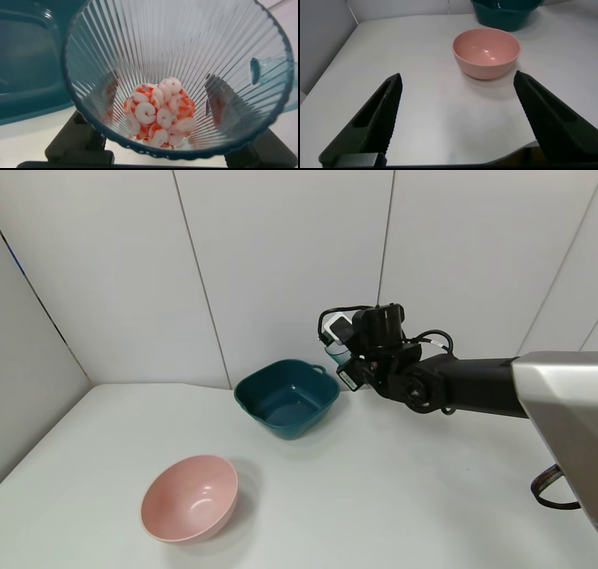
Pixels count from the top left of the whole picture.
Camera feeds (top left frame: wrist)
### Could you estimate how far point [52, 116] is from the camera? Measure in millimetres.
Relative to the camera, point [52, 116] sits at a depth of 221 millimetres.

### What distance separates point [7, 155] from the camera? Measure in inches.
Point [7, 155] is at a depth of 7.2 inches.

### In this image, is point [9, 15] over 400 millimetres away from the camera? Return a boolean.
False

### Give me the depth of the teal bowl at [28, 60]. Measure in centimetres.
The depth of the teal bowl at [28, 60] is 22.1 centimetres.

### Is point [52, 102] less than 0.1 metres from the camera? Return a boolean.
False

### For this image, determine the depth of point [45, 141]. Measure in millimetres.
Measured from the camera, point [45, 141] is 208 millimetres away.

